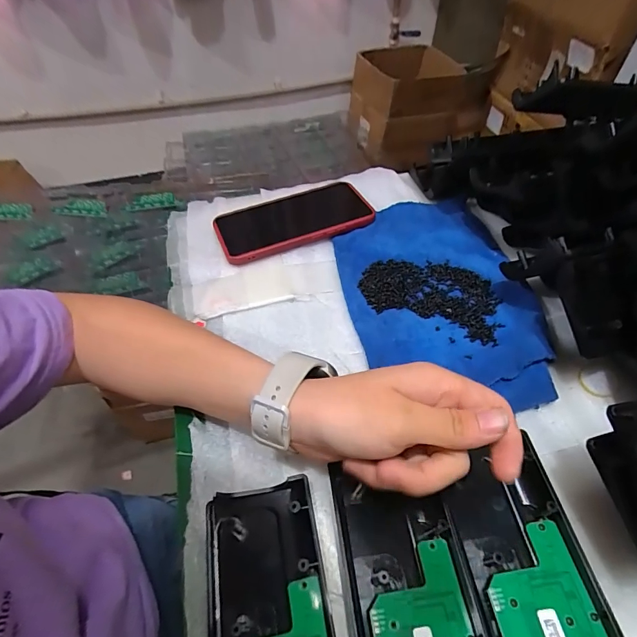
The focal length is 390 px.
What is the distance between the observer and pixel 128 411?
94.1cm

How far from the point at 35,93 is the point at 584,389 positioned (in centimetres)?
170.4

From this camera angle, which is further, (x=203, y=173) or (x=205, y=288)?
(x=203, y=173)

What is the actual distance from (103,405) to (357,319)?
1131mm

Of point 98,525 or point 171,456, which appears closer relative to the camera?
point 98,525

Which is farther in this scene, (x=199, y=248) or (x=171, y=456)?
(x=171, y=456)

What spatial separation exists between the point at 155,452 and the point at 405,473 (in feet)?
3.359

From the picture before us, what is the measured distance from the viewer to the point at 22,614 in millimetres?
230

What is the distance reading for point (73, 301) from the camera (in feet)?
1.028

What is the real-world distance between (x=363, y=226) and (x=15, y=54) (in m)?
1.441

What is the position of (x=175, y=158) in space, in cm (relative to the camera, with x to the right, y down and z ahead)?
(-53.8, -60.1, 146.1)

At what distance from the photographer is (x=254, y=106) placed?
59.24 inches

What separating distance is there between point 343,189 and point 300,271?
12.9 cm

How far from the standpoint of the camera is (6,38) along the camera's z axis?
1164mm

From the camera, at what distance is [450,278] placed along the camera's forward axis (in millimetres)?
371

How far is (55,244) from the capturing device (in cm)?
81.5

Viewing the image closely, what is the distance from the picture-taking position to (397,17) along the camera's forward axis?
131.2 centimetres

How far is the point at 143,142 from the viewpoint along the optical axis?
147.4 centimetres

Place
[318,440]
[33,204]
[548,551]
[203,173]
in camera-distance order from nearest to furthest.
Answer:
[318,440] → [548,551] → [33,204] → [203,173]

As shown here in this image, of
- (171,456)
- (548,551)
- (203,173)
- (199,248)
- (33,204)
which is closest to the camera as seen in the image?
(548,551)

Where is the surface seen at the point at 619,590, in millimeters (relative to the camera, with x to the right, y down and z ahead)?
(176, 159, 227)

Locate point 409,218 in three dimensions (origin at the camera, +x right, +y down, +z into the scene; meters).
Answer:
(0.098, -0.108, 0.420)

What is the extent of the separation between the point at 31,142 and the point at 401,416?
1.666 metres
